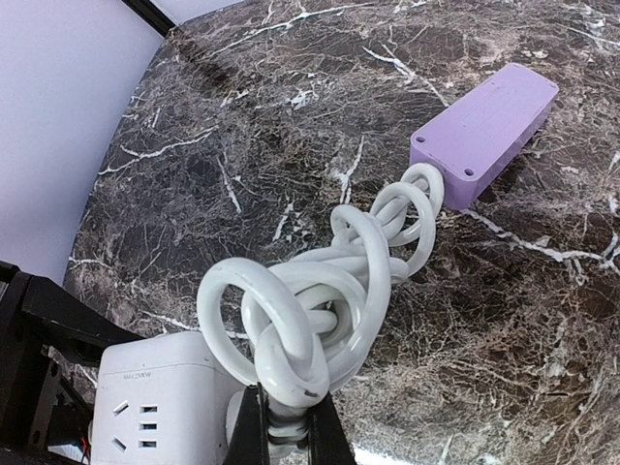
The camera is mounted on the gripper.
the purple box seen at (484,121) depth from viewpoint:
0.188m.
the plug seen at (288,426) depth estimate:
0.077m.
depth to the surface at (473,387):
0.200m.
